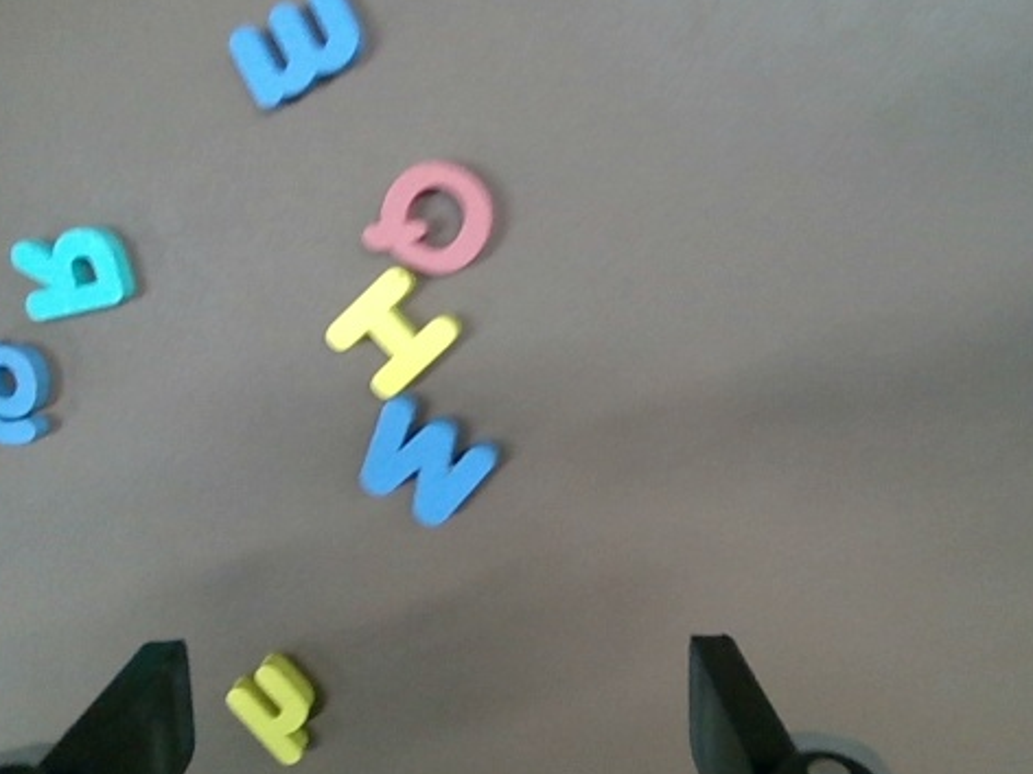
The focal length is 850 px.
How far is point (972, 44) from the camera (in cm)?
23.3
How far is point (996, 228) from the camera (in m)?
0.240
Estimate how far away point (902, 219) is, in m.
0.243
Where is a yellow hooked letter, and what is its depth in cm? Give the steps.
Location: (274, 707)
Edges: (252, 735), (311, 683)
Span in the image = sqrt((311 - 252)^2 + (735 - 683)^2) = 79 px
Real span: about 2.6 cm
Depth = focal length * real span / span in the image = 850 * 2.6 / 79 = 28.0 cm
